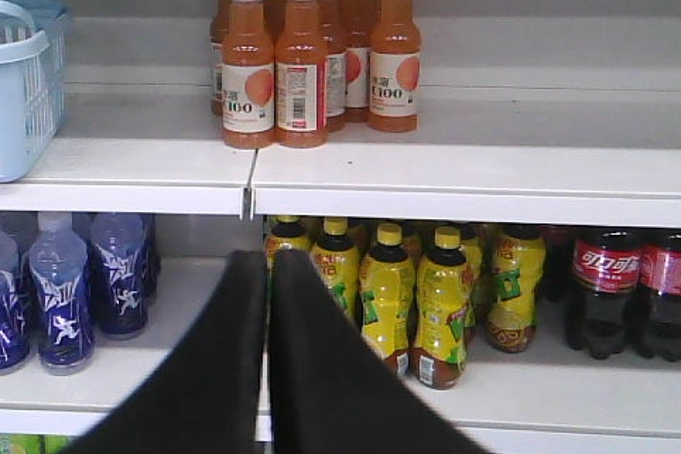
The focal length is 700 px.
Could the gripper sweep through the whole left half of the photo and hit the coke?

No

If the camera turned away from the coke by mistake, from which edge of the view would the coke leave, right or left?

Right

